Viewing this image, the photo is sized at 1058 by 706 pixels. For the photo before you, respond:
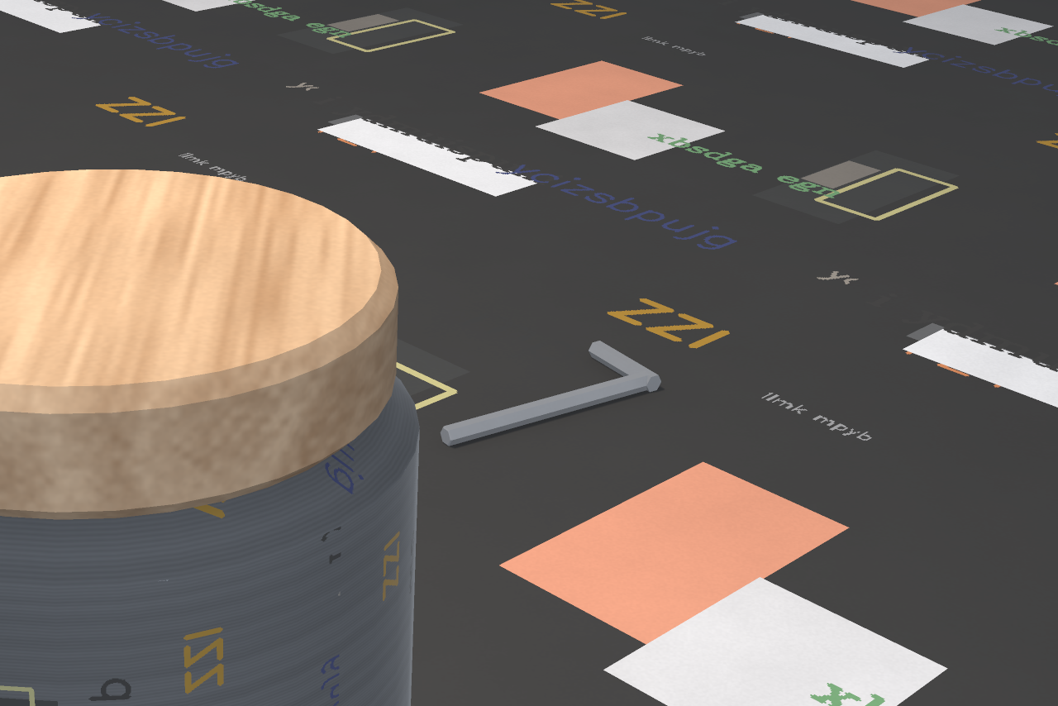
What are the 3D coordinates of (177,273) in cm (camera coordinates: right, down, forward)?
(-4.0, -0.9, 21.4)

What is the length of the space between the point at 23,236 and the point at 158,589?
0.170 ft

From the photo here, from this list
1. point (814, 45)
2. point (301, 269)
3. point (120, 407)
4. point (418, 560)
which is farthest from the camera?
point (814, 45)

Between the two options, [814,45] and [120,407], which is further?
[814,45]

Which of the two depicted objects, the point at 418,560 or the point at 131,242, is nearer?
the point at 131,242

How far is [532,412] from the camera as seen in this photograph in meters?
0.428

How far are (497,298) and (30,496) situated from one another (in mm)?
309

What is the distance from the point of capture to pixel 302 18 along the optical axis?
2.404 feet

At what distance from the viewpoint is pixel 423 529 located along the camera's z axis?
0.384 metres

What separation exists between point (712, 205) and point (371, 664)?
365mm

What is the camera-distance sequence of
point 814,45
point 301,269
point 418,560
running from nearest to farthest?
point 301,269 → point 418,560 → point 814,45

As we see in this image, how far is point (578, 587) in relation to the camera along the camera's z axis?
0.367 m

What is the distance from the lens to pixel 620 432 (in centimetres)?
42.8

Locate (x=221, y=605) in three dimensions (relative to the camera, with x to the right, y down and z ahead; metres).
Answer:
(-0.032, 0.026, 0.197)

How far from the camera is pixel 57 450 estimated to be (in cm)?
18.7

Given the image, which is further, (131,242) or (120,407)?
(131,242)

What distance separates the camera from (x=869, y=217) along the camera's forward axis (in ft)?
1.852

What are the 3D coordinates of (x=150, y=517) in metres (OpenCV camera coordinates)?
(-0.039, 0.017, 0.194)

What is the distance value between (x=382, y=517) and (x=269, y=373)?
2.6 centimetres

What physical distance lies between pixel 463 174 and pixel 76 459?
0.399 metres

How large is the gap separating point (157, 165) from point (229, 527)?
39.1 centimetres

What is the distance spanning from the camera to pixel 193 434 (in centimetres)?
19.1

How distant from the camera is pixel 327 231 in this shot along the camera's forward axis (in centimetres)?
22.8
